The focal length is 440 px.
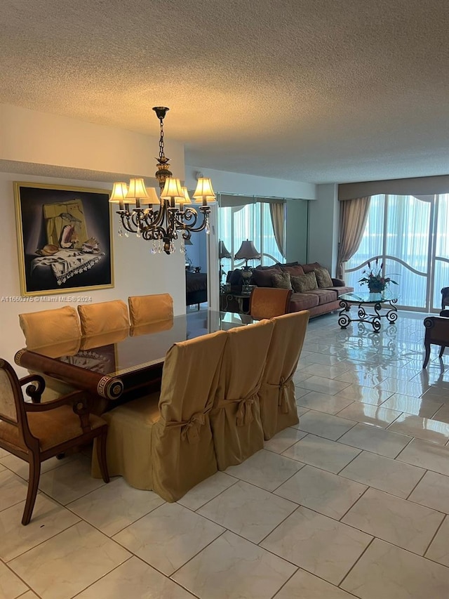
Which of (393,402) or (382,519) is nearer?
(382,519)

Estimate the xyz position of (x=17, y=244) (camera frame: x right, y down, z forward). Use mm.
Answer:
(-1934, -519, 4117)

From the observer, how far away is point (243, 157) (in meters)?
6.00

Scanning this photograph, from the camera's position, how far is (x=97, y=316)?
3.80 metres

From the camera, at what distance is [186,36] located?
87.4 inches

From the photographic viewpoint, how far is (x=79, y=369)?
2.67 metres

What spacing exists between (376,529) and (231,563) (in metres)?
0.82

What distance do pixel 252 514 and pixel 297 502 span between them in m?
0.30

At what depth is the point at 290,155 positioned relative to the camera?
584cm

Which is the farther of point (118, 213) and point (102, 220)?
point (102, 220)

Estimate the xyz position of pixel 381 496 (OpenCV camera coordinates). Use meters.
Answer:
(0.95, 1.19, 2.66)

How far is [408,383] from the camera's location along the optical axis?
15.2 ft

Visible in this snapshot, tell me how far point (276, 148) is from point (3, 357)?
12.4 ft

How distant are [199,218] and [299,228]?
289 centimetres

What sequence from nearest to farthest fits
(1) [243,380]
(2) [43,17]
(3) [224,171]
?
(2) [43,17]
(1) [243,380]
(3) [224,171]

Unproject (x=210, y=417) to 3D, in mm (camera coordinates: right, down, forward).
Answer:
(-90, 777, 2898)

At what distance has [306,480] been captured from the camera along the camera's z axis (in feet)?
9.28

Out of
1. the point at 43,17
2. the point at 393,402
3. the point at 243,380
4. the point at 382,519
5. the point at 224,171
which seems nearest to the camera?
the point at 43,17

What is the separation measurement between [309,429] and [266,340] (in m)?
1.01

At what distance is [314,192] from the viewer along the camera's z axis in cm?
959

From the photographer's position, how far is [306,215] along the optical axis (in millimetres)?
9828

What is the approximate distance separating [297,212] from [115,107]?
6.61 metres
